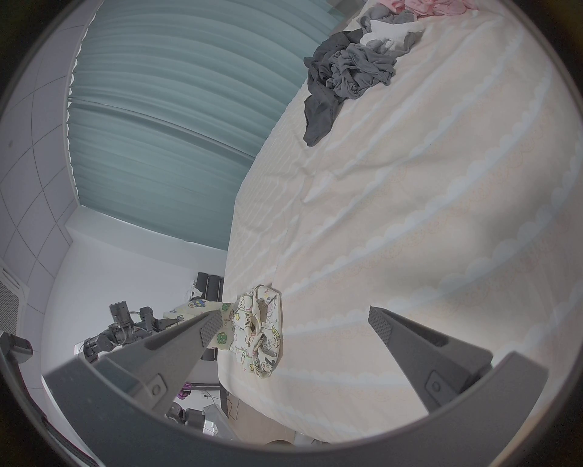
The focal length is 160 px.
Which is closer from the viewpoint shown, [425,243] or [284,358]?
[425,243]

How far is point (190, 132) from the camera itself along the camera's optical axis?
114.7cm

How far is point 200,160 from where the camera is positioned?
1.392 metres

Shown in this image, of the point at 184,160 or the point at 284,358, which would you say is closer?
the point at 284,358

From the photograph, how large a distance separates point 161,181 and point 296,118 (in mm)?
1701

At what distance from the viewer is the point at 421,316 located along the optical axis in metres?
0.112

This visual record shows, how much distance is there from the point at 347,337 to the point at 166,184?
2112 mm

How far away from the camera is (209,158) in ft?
4.573

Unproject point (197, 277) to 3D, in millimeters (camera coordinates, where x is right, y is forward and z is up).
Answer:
(-1363, 2048, -643)

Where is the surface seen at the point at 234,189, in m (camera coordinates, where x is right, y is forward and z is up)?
(-0.656, 1.738, 0.515)

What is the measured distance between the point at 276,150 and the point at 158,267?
7.438 ft

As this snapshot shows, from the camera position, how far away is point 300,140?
0.493 meters

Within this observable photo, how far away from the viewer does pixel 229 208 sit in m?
1.935

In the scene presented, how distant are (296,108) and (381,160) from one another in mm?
752

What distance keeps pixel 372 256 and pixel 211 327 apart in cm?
18.4

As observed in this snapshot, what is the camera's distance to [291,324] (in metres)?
0.271

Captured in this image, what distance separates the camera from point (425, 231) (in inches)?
5.24

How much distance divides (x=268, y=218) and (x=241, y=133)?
121.5cm

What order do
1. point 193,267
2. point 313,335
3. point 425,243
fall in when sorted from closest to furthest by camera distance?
point 425,243 < point 313,335 < point 193,267

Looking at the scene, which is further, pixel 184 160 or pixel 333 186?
pixel 184 160

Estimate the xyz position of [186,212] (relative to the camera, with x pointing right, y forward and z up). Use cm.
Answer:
(-137.0, 182.7, 27.8)

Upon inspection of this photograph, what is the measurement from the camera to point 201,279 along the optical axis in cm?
206.0

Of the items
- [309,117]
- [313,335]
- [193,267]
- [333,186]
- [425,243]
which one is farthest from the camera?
[193,267]
